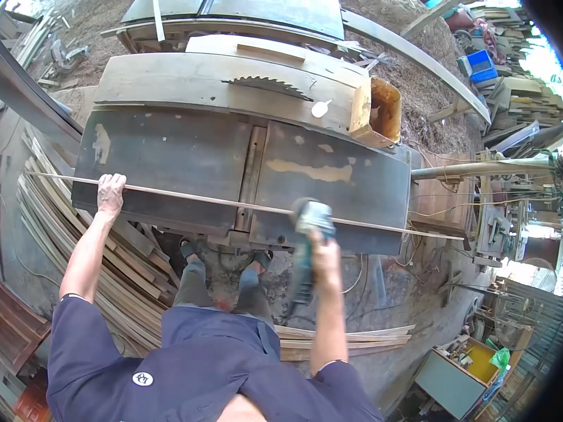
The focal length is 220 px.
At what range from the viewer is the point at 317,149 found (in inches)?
25.41

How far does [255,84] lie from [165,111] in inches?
10.99

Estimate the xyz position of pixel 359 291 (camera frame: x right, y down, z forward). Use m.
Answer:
(0.637, 0.645, 1.575)

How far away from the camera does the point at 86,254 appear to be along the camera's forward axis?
286 millimetres

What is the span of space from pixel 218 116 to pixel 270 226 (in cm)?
35.4

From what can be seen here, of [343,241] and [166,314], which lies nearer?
[166,314]

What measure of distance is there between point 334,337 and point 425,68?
5.842 ft

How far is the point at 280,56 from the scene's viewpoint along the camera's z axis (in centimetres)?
57.9

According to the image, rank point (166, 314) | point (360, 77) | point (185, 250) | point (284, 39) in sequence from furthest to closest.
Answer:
point (185, 250) → point (284, 39) → point (360, 77) → point (166, 314)

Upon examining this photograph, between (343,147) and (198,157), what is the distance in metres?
0.45

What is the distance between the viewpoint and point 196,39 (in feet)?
1.64

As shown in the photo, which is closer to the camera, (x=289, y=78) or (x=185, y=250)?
(x=289, y=78)

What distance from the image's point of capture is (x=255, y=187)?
61.1 cm

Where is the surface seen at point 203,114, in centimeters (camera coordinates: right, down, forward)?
(-22.0, -28.2, 55.3)

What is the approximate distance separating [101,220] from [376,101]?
0.87 m

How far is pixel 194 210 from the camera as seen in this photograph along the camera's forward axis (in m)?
0.57

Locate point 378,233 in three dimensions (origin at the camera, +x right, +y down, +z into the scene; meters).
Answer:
(0.349, 0.079, 0.720)

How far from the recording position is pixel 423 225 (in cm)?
161.3

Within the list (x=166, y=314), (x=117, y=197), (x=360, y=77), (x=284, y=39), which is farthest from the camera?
(x=284, y=39)

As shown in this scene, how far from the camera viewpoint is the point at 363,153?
0.70 m

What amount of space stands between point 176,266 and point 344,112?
4.100ft

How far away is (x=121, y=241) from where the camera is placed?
1.07 meters

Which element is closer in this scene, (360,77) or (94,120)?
(94,120)
